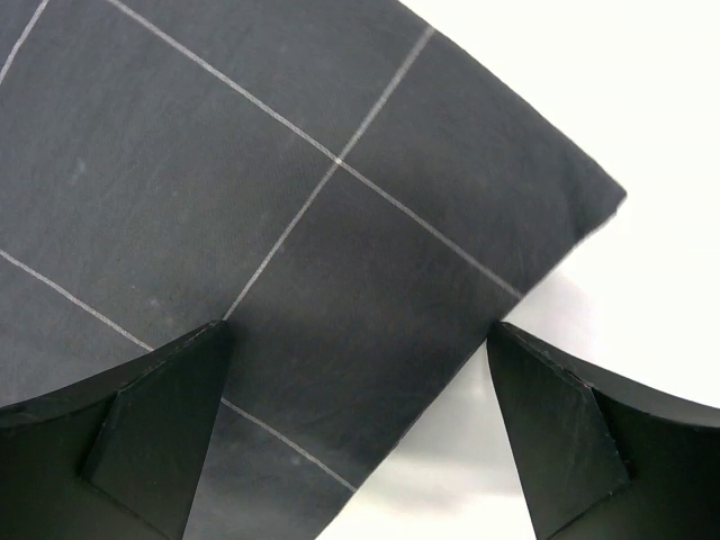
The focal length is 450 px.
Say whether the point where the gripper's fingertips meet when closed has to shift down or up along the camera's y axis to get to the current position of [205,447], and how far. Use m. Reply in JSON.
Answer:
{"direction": "down", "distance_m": 0.030}

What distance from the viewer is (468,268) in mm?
143

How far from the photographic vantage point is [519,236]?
0.463 ft

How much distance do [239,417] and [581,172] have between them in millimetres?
139

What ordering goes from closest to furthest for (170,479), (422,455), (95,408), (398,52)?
(95,408) → (170,479) → (398,52) → (422,455)

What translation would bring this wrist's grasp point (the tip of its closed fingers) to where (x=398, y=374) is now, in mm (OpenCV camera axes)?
(14, 15, 0)

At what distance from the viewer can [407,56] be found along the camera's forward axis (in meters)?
0.133

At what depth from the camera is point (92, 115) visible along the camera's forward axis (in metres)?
0.136

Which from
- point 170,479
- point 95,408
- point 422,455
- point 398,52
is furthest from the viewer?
point 422,455

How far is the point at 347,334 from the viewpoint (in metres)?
0.147

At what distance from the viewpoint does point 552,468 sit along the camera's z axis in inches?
3.81

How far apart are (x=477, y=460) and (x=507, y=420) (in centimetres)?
3.9

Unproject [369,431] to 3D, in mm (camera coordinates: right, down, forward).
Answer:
(5, 56, 153)

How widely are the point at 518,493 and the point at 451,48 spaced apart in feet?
0.501

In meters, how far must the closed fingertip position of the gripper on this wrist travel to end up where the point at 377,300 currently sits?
0.013

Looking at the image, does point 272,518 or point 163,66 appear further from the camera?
point 272,518

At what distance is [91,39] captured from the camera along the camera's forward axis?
0.133 m

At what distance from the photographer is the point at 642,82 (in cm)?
13.5

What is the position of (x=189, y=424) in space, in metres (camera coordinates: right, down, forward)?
(-0.043, 0.041, 0.115)

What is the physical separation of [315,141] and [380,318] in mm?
60

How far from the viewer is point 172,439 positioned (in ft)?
0.344

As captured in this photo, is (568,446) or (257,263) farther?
(257,263)

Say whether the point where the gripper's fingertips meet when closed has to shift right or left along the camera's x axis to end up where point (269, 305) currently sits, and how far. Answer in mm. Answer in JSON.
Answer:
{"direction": "left", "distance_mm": 28}

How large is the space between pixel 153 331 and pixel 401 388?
85 mm

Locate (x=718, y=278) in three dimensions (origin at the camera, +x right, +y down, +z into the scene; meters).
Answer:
(0.120, 0.003, 0.145)

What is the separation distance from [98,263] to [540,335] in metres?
0.149

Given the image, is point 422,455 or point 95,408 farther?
point 422,455
